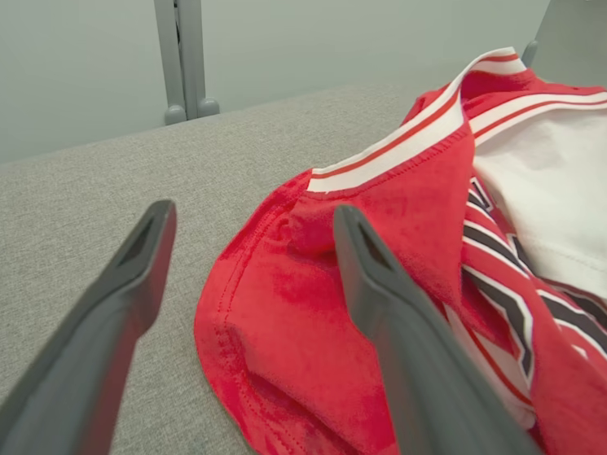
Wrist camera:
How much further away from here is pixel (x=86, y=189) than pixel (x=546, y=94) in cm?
4.3 centimetres
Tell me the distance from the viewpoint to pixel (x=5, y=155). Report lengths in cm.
53.1 centimetres
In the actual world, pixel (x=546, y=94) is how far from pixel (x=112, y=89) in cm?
56.4 centimetres
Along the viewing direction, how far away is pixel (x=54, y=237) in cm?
23.5 centimetres
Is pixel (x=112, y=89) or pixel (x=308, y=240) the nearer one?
Pixel (x=308, y=240)
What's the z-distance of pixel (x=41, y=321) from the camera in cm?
19.2 centimetres
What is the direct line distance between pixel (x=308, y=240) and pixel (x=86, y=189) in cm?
17.6 centimetres
